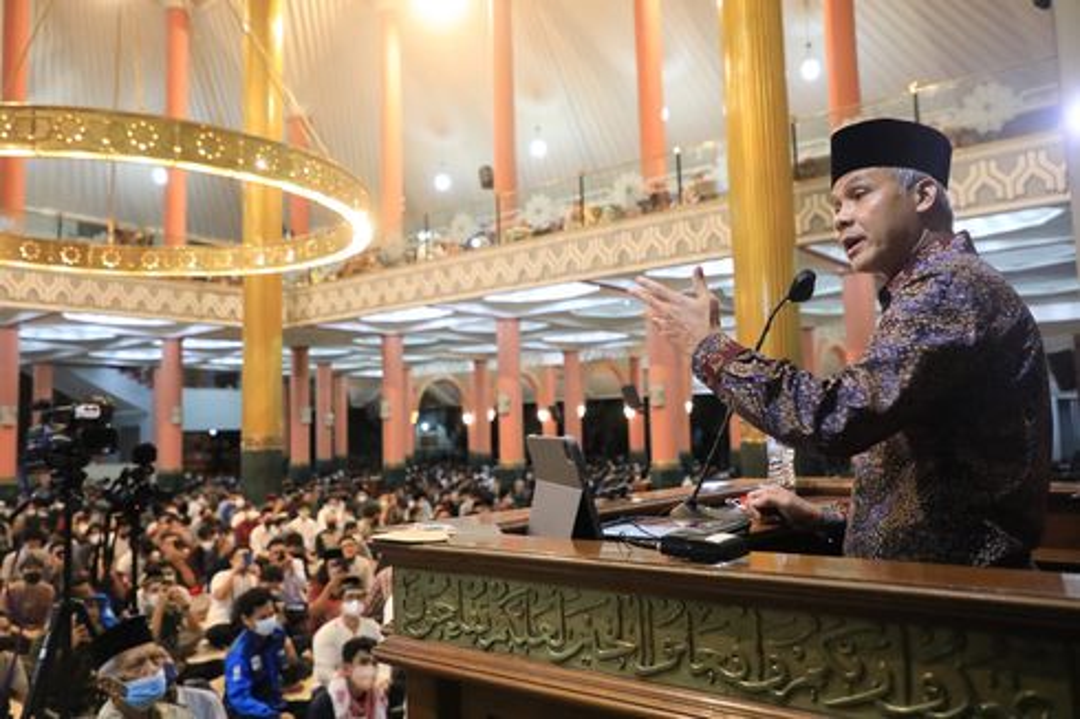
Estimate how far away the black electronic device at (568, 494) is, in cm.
169.7
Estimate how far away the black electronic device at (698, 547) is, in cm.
130.6
